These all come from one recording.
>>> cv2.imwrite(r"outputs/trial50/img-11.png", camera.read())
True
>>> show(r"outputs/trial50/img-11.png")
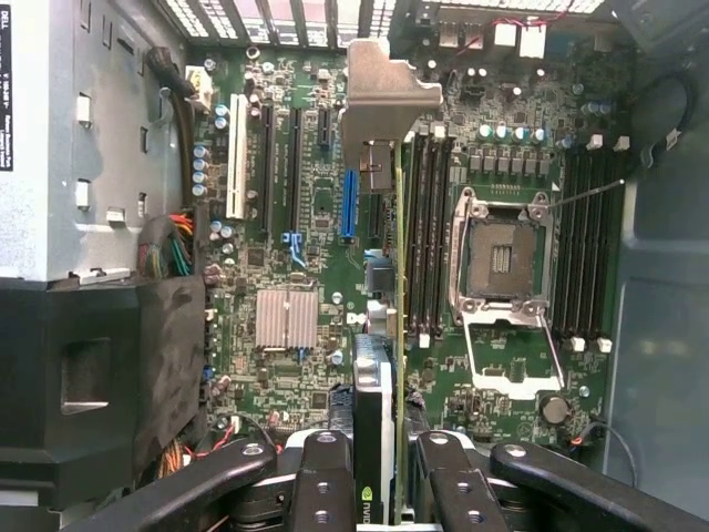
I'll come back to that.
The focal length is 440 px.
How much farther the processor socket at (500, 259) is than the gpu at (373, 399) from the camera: twenty centimetres.
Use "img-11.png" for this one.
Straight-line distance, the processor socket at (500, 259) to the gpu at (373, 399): twenty-three centimetres.
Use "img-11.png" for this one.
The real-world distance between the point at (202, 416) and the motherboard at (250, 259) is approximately twelve centimetres.
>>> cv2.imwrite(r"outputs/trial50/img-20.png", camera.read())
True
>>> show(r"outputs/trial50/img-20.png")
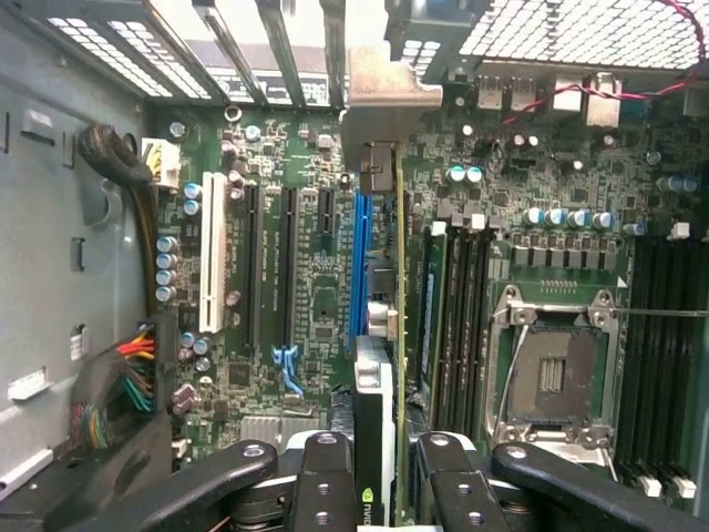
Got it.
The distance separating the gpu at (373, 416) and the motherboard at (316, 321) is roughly thirteen centimetres.
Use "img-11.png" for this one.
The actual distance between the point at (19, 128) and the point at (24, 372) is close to ten centimetres.
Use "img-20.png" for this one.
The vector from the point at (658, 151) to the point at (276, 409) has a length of twenty-seven centimetres.
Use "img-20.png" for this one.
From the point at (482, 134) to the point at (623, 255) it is eleven centimetres.
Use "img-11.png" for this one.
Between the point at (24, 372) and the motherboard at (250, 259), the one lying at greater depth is the motherboard at (250, 259).
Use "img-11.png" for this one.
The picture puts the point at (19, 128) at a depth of seventeen centimetres.
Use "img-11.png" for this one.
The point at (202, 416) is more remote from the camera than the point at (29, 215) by fifteen centimetres.
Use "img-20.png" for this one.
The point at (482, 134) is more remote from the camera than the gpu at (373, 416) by twelve centimetres.
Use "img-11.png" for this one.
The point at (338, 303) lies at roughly thirty-two centimetres from the camera.
